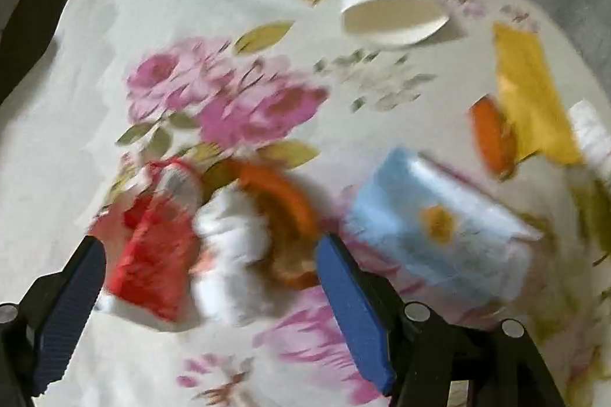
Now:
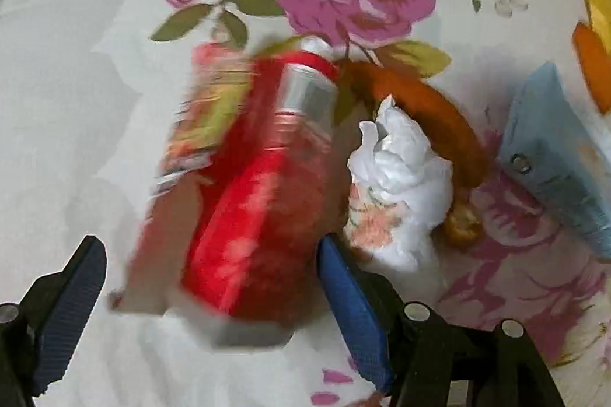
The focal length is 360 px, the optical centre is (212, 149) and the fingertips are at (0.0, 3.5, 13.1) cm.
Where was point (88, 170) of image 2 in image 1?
[68, 222]
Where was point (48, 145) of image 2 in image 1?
[48, 206]
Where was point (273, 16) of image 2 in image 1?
[191, 129]
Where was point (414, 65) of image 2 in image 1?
[282, 159]
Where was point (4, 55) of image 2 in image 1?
[28, 147]
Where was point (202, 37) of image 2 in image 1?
[144, 144]
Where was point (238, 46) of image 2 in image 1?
[163, 151]
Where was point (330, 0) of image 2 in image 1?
[231, 116]
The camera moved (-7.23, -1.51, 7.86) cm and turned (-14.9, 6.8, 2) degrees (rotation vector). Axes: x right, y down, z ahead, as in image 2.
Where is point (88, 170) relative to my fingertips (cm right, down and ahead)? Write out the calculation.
In image 1: (68, 222)
Lens distortion: too large to triangulate
Estimated depth ≈ 14.3 cm
Right of the camera ≈ -5.1 cm
Down from the camera ≈ 0.9 cm
Offset = (right, down, depth) − fingertips = (-5.1, 0.9, 14.3) − (0.0, 3.5, 13.1) = (-5.1, -2.6, 1.2) cm
If I closed now, would that point be between the fingertips? no
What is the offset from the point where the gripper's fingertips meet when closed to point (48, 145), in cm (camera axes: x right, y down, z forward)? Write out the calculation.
In image 1: (48, 206)
Lens distortion: too large to triangulate
Estimated depth ≈ 14.9 cm
Right of the camera ≈ -7.3 cm
Down from the camera ≈ -0.2 cm
Offset = (right, down, depth) − fingertips = (-7.3, -0.2, 14.9) − (0.0, 3.5, 13.1) = (-7.3, -3.7, 1.8) cm
If I closed now, would that point be between the fingertips? no
